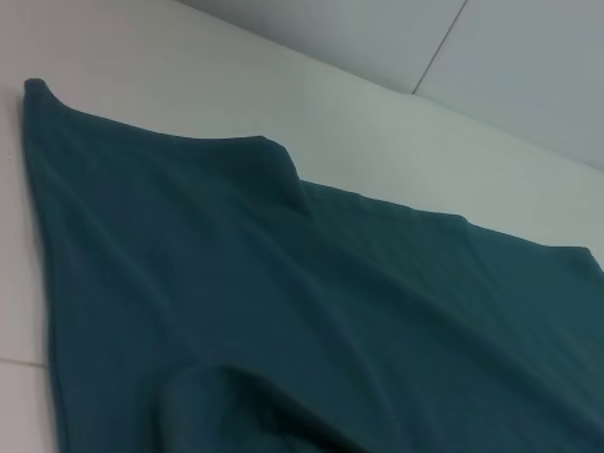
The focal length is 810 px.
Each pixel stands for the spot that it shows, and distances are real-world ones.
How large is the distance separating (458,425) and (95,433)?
198 mm

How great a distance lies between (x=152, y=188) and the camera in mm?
476

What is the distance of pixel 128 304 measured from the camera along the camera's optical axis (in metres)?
0.38

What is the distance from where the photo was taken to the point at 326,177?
62.9 cm

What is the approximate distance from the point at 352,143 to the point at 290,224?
9.28 inches

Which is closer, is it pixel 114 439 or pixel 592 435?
pixel 114 439

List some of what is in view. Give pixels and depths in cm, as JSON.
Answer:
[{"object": "shirt", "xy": [386, 344], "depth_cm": 45.5}]

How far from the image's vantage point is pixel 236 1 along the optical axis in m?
0.86

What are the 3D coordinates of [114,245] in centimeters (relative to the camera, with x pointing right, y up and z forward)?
(-9.3, -1.0, 41.0)

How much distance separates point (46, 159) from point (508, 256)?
1.237 ft

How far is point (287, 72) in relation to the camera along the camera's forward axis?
2.667 ft

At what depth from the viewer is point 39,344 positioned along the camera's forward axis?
336 mm

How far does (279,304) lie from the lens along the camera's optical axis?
17.21 inches

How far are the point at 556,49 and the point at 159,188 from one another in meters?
0.69

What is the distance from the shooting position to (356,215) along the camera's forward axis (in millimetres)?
576

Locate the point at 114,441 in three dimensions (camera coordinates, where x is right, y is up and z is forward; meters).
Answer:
(-0.070, -0.080, 0.307)

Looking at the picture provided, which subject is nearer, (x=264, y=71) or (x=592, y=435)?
(x=592, y=435)
